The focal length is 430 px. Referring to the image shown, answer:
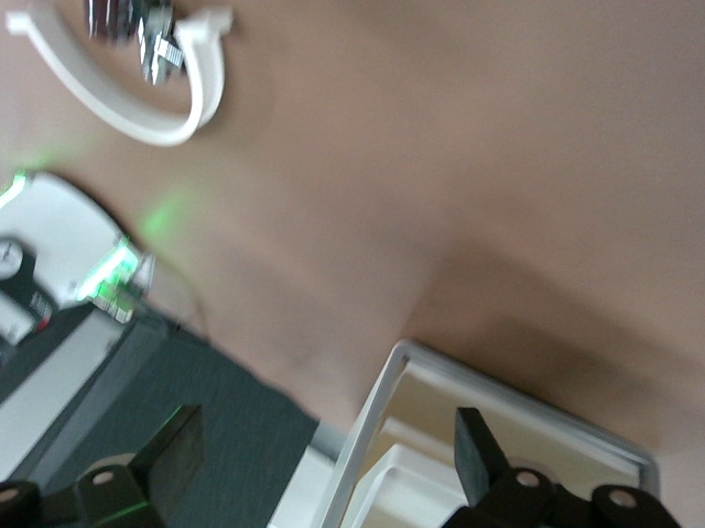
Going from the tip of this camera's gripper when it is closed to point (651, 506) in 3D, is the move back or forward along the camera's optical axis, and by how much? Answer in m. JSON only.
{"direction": "back", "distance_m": 0.070}

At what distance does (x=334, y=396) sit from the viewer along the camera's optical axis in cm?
68.5

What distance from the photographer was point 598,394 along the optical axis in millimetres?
381

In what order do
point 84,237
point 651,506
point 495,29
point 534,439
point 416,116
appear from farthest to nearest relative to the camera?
point 84,237 > point 534,439 > point 416,116 > point 495,29 > point 651,506

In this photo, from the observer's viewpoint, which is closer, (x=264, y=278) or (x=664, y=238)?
(x=664, y=238)

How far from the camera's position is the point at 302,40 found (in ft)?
0.813

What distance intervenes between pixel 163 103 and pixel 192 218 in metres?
0.143

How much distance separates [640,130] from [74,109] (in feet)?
1.508

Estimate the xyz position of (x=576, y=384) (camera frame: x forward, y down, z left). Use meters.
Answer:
(0.384, 0.105, -0.200)

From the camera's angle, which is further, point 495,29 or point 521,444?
point 521,444

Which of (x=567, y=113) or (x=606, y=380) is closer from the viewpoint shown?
(x=567, y=113)

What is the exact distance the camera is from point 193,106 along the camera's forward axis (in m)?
0.293

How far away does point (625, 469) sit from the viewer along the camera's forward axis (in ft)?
1.368

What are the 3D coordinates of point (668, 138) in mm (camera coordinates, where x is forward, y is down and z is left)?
(203, -63, -149)

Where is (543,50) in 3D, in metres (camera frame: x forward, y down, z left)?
(0.198, -0.103, -0.088)

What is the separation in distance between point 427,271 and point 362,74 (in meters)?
0.167

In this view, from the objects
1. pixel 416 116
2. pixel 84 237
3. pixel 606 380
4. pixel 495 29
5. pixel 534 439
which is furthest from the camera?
pixel 84 237

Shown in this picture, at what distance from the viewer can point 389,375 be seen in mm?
421

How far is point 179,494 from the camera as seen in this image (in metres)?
0.132

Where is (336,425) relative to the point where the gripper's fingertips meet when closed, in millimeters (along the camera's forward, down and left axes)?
(634, 231, 26)

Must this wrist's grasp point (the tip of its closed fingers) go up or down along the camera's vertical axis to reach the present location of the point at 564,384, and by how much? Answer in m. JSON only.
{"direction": "down", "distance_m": 0.045}

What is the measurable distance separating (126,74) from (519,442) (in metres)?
0.495

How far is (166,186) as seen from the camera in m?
0.433

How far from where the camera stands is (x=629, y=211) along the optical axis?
23.9cm

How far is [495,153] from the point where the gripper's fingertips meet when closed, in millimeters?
179

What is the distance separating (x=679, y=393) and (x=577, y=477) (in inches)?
5.94

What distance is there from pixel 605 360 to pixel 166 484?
1.109ft
